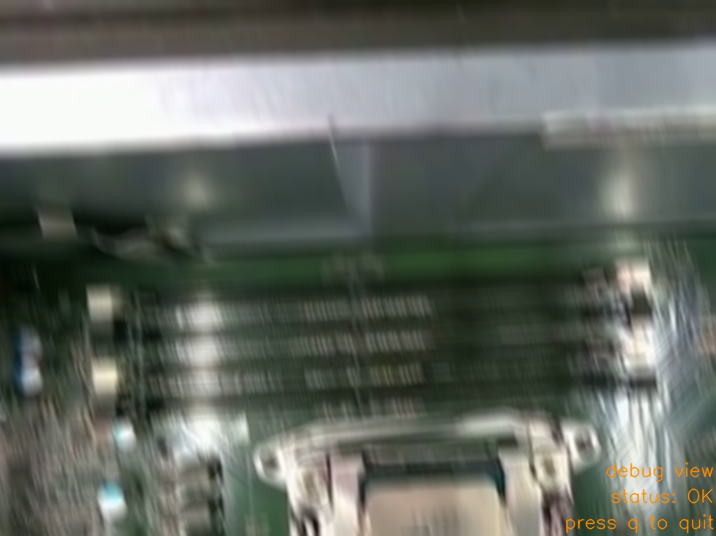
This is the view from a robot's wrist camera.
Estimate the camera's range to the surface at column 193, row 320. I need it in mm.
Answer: 203 mm.
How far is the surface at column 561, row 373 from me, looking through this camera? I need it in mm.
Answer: 199 mm.
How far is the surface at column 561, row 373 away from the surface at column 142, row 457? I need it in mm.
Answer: 128 mm.
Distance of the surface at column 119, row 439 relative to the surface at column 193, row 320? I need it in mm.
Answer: 40 mm.
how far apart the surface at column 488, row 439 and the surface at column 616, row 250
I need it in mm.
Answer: 69 mm.
